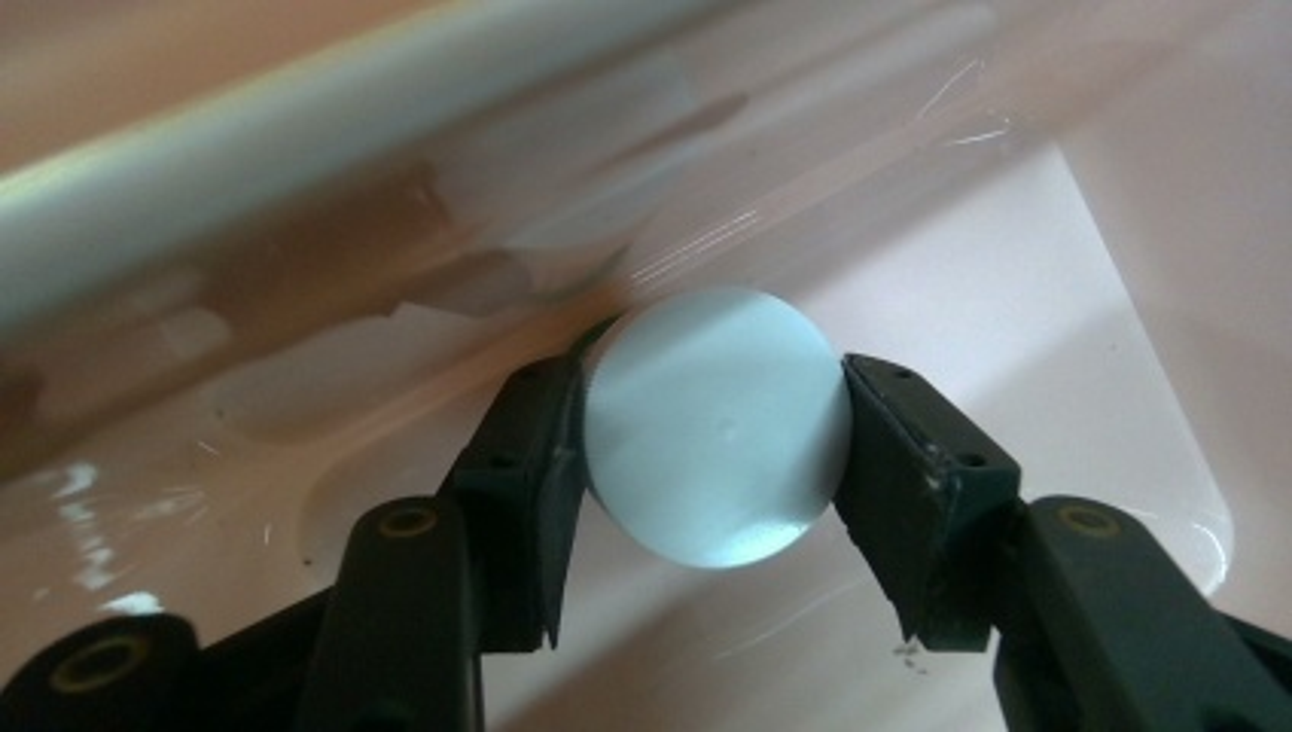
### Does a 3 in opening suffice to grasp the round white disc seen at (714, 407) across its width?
yes

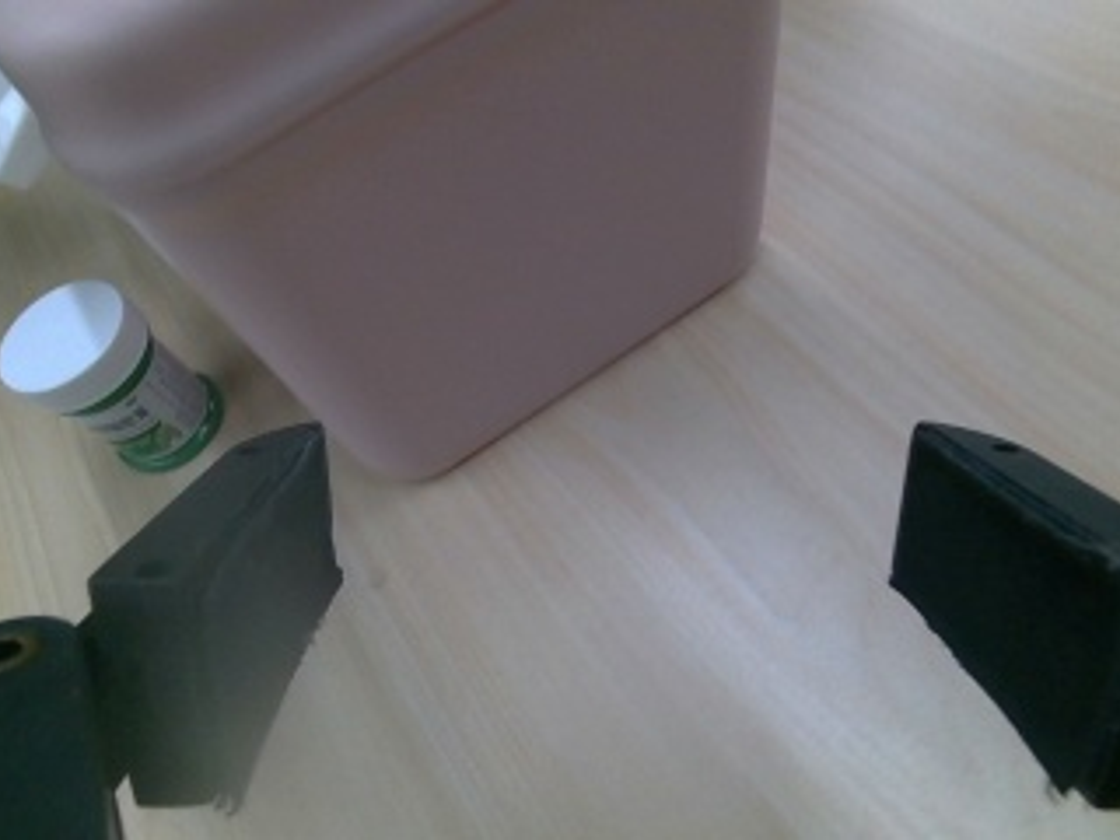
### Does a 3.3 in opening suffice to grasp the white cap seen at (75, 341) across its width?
yes

